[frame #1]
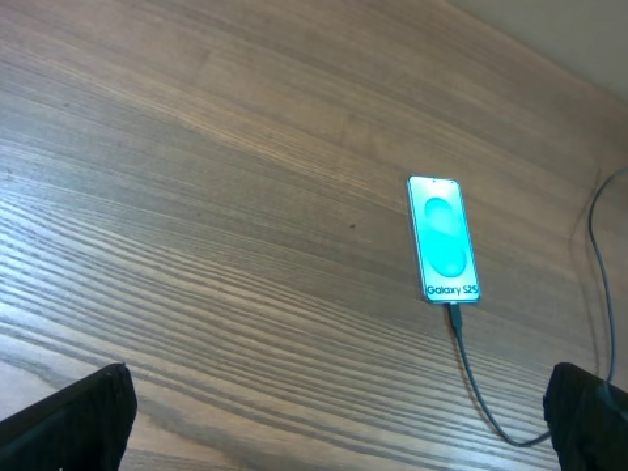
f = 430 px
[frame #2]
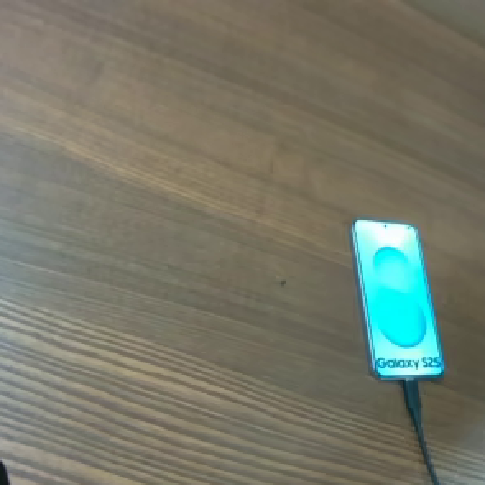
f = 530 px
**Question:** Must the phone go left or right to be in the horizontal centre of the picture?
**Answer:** left

